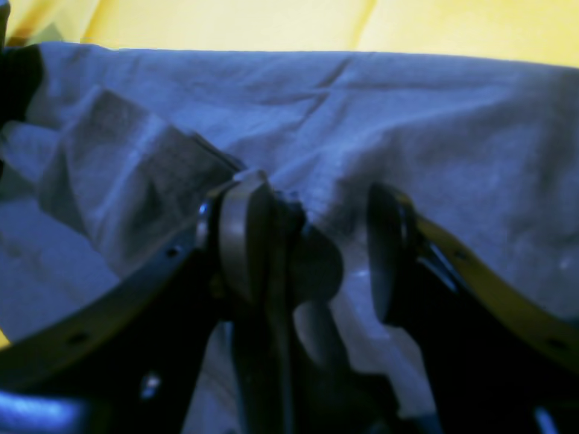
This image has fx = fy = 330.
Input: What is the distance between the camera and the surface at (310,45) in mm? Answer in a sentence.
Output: I'd say 178 mm.
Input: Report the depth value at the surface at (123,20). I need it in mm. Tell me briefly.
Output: Close to 264 mm.
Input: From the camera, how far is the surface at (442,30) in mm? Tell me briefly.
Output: Estimated at 148 mm.
